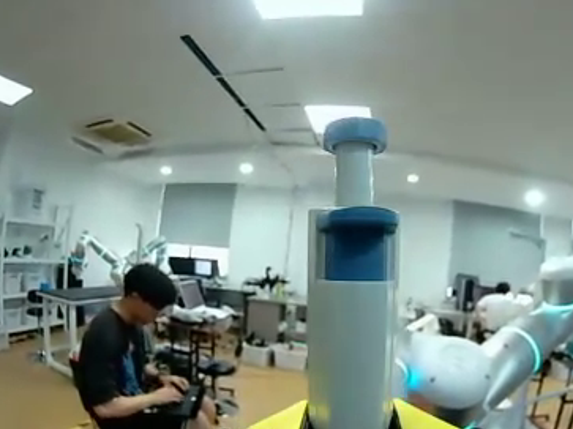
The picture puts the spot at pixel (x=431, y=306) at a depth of 15.5 ft.
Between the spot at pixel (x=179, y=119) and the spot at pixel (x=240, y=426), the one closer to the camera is the spot at pixel (x=240, y=426).
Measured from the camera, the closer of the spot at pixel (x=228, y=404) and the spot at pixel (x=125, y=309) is the spot at pixel (x=125, y=309).
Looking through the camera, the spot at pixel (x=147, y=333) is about 8.7 ft away.
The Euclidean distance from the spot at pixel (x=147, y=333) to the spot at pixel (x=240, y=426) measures 3.9 ft.
